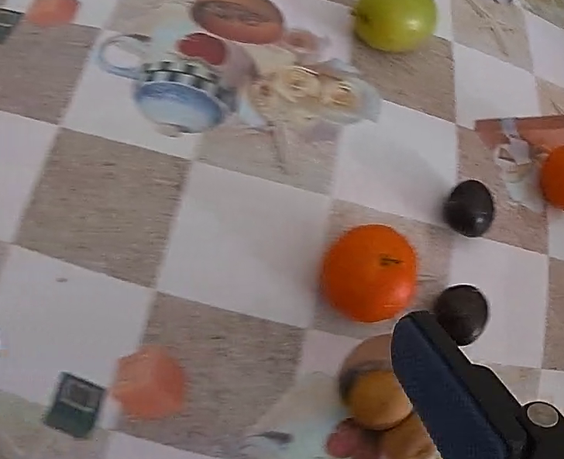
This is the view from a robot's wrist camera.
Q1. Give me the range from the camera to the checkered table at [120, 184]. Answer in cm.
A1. 20

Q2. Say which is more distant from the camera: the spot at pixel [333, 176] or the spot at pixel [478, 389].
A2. spot at pixel [333, 176]

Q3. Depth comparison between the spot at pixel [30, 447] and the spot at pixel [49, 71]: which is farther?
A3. spot at pixel [49, 71]

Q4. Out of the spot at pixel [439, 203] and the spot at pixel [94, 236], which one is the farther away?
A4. spot at pixel [439, 203]

